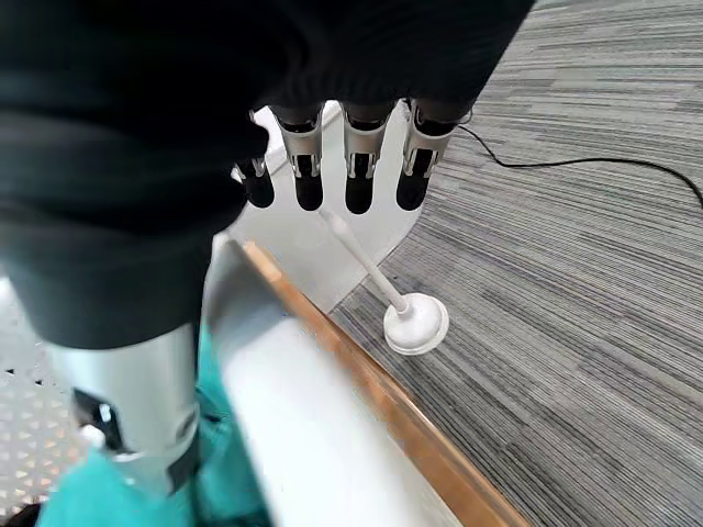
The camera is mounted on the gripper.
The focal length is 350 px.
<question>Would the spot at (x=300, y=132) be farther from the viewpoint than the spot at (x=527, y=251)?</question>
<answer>nope</answer>
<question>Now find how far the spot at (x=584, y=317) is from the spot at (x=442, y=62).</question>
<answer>24.6 inches</answer>
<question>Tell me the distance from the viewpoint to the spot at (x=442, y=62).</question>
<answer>2.7 inches</answer>
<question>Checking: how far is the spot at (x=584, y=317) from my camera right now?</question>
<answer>21.8 inches</answer>
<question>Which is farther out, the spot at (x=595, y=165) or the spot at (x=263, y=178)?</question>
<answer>the spot at (x=595, y=165)</answer>
